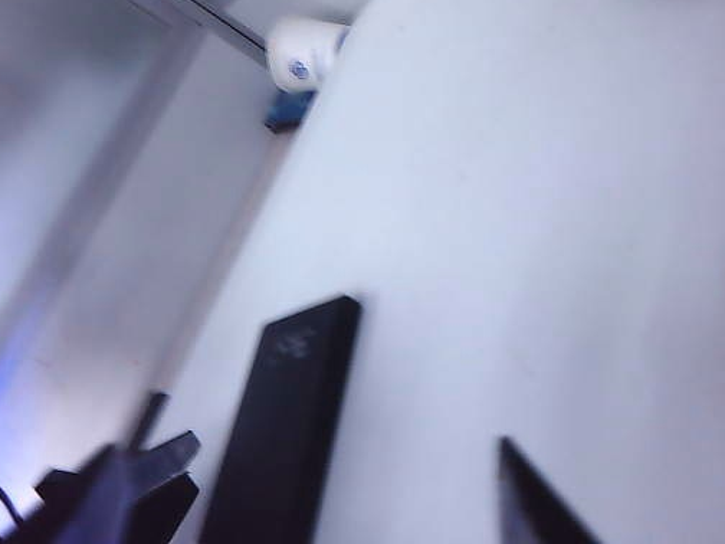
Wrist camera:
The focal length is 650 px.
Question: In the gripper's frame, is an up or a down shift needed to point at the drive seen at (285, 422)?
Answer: Down

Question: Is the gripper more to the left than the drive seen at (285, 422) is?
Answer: No

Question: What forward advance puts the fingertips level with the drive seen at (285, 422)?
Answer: Roughly 14.4 centimetres

